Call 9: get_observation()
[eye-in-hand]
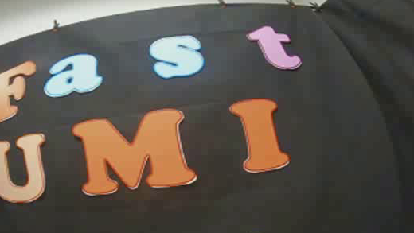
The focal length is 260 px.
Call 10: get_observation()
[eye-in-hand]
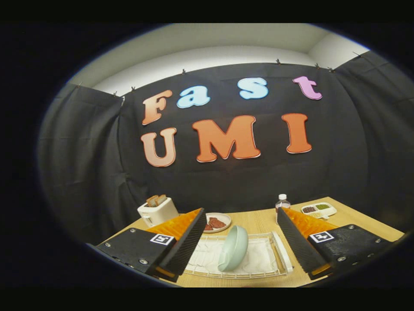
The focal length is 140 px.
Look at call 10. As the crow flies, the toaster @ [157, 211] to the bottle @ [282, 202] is fifty-three centimetres.
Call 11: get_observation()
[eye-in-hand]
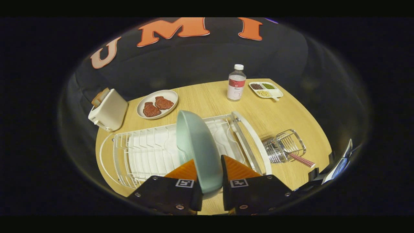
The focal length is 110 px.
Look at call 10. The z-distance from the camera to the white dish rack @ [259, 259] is twenty-nine centimetres.
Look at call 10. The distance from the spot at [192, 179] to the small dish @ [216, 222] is thirty-two centimetres.
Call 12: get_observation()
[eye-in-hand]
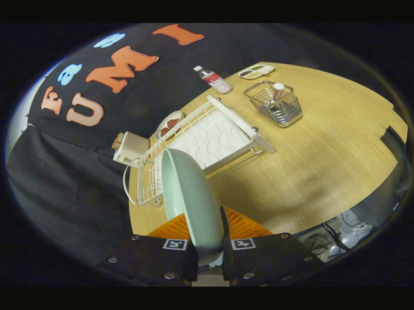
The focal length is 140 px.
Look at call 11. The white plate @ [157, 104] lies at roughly forty-one centimetres from the camera.
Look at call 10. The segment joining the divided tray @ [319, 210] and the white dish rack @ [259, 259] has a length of forty-two centimetres.
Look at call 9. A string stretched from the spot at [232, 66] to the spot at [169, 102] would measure twenty-eight centimetres.
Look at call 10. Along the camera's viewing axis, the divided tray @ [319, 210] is forty-six centimetres out.
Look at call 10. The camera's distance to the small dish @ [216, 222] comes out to sixty-one centimetres.
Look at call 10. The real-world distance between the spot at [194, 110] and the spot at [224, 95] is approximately twenty-one centimetres.
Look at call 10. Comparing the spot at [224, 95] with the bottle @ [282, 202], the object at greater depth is the spot at [224, 95].
